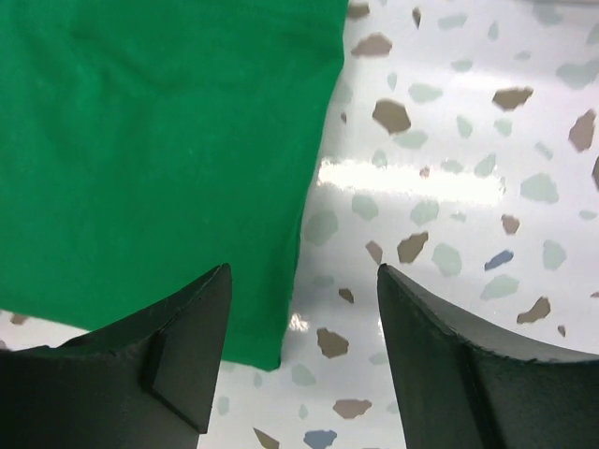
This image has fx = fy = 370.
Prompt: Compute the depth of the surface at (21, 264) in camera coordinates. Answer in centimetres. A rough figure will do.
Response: 20 centimetres.

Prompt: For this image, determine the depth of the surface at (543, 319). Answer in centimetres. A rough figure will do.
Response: 19 centimetres.

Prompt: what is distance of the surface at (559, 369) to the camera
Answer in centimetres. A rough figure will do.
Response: 4 centimetres.

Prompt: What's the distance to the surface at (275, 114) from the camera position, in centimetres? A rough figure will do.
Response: 19 centimetres.

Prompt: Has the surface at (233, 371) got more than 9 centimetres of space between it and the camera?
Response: Yes.

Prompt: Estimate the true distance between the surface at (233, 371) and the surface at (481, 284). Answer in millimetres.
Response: 145 millimetres.

